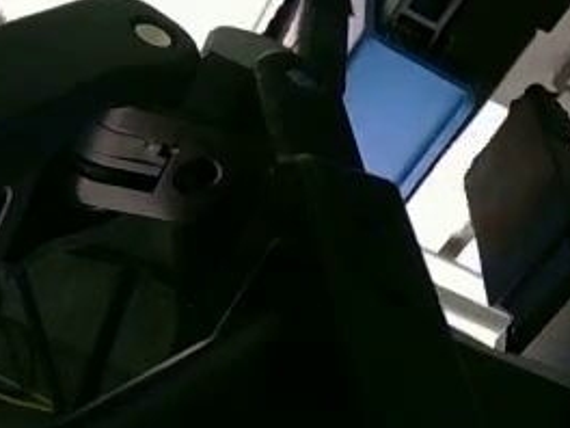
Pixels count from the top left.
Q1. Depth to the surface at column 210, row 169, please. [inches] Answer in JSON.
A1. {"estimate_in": 4.1}

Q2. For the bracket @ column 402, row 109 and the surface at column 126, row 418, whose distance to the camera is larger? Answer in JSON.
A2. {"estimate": "bracket @ column 402, row 109"}

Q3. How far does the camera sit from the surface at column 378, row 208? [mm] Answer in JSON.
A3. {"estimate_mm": 89}

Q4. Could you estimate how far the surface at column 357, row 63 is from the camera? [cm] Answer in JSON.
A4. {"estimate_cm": 13.5}

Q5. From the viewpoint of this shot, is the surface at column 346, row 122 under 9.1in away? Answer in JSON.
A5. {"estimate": true}

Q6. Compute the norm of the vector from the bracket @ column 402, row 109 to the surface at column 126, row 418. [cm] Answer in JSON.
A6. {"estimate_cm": 8.2}

